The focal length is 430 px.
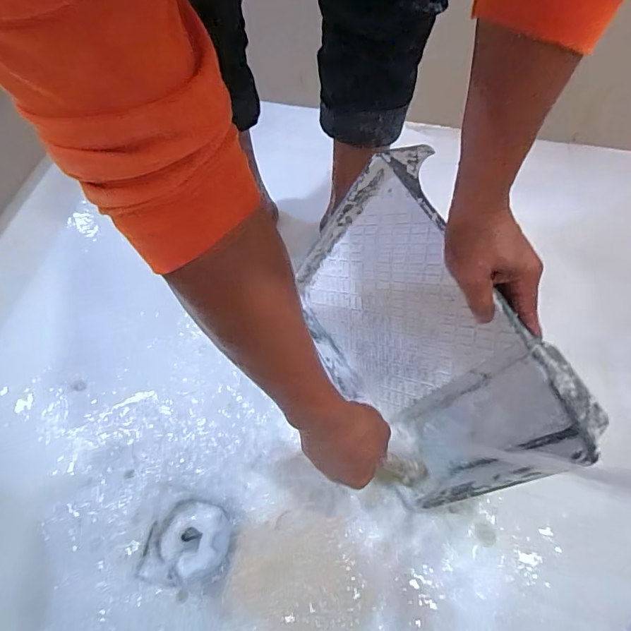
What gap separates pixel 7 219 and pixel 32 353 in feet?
0.957

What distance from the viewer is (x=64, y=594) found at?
53.2 centimetres

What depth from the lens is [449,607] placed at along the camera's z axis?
1.722ft

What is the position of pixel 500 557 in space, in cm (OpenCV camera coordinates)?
(23.6, 30.9, 54.9)

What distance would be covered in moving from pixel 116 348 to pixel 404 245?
0.508 metres

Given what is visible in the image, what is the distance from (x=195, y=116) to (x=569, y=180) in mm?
814

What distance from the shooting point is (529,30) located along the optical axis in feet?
0.947

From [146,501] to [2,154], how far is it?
0.764 meters

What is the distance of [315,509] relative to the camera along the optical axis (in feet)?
1.897

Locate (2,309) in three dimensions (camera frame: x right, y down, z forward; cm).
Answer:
(-53.3, -1.0, 73.3)

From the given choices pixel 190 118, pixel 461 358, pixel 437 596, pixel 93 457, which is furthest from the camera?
pixel 93 457

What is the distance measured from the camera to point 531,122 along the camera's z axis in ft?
1.072

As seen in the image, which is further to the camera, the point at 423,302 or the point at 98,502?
the point at 98,502

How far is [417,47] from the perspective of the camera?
1.716ft

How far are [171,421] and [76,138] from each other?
49.8 centimetres

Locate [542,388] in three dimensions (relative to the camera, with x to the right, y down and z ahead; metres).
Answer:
(0.232, 0.075, 0.439)

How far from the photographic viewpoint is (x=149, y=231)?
0.859 ft

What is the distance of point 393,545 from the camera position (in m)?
0.559

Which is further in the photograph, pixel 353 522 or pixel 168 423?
pixel 168 423

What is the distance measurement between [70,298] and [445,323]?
649 mm

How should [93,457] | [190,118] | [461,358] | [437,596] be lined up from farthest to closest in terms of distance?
1. [93,457]
2. [437,596]
3. [461,358]
4. [190,118]

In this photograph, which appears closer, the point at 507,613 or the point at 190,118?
the point at 190,118

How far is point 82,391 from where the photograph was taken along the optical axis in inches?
26.06
